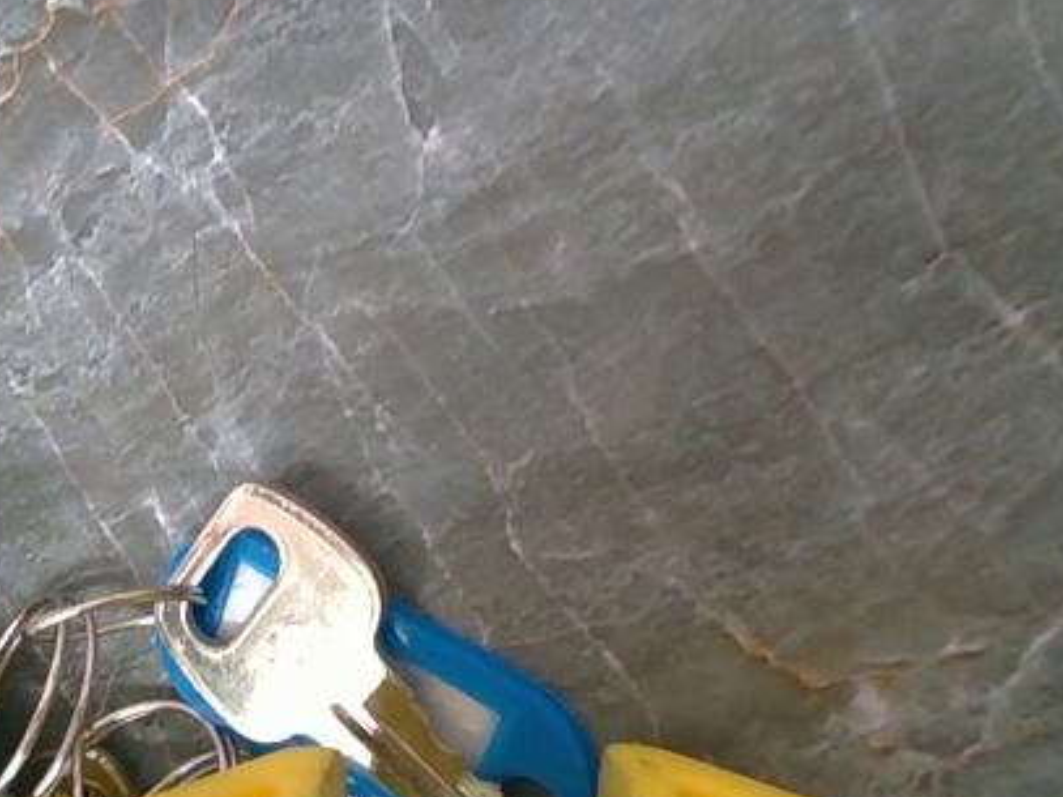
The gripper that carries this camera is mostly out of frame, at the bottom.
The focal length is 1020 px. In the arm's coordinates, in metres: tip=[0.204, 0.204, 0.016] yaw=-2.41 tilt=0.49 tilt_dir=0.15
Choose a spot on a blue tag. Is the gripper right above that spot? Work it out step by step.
Blue tag: pixel (476, 732)
Spot straight below the gripper: (479, 790)
Offset right in the image: about -0.001 m
Offset up in the image: about 0.005 m
Image right, in the arm's axes = (cos(yaw), sin(yaw)) = (cos(-2.41), sin(-2.41)) = (-0.744, -0.668)
Image up, in the arm's axes = (-sin(yaw), cos(yaw)) = (0.668, -0.744)
Move = offset right * image right + offset up * image up = -0.001 * (-0.744, -0.668) + 0.005 * (0.668, -0.744) = (0.004, -0.003) m
New position = tip + move = (0.204, 0.204) + (0.004, -0.003) = (0.208, 0.201) m
Distance to move = sqrt(0.004^2 + (-0.003)^2) = 0.005 m
Lined up (within 0.02 m)? 0.005 < 0.02, so yes
